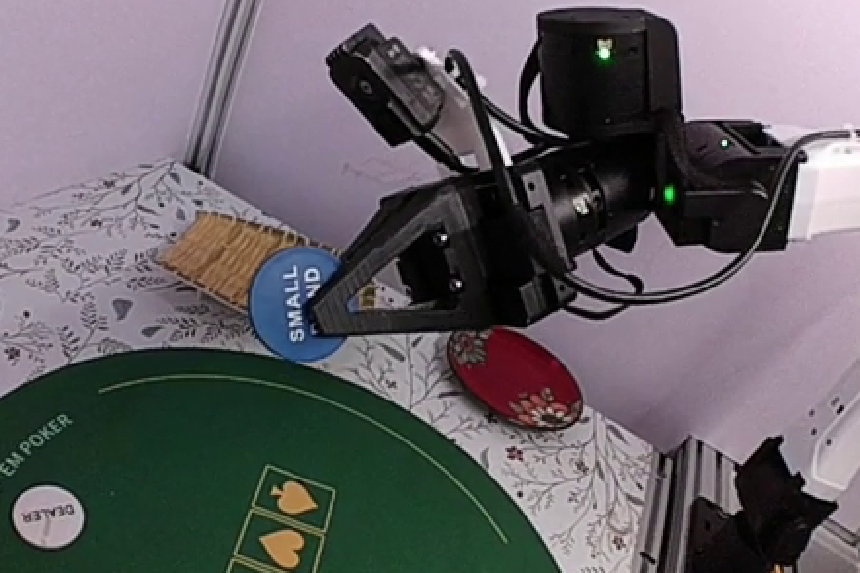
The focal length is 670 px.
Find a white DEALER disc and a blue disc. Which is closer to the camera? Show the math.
White DEALER disc: at (49, 519), depth ≈ 37.0 cm
Blue disc: at (293, 275), depth ≈ 27.0 cm
Compare the depths: 27.0 < 37.0
Closer: blue disc
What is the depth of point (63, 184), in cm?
68.4
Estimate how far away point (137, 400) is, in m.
0.48
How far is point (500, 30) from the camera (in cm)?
66.1
